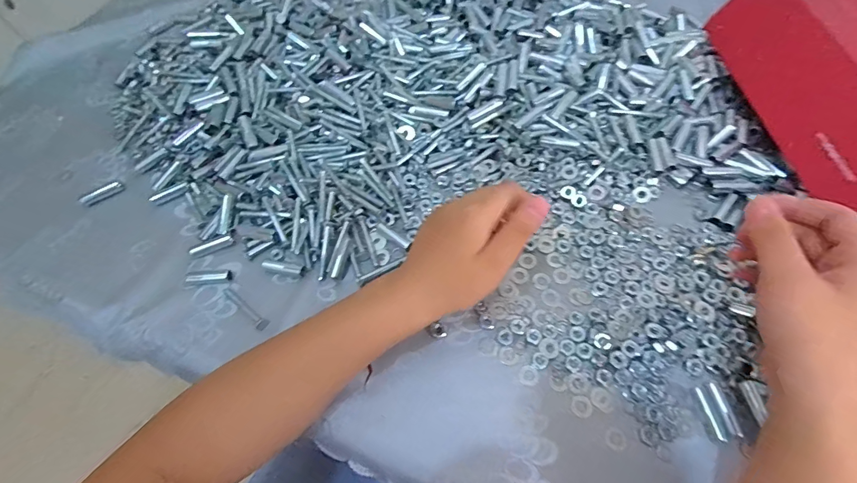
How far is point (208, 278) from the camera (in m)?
0.372
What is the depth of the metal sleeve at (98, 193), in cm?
42.7
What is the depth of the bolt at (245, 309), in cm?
35.8
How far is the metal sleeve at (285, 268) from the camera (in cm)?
37.6
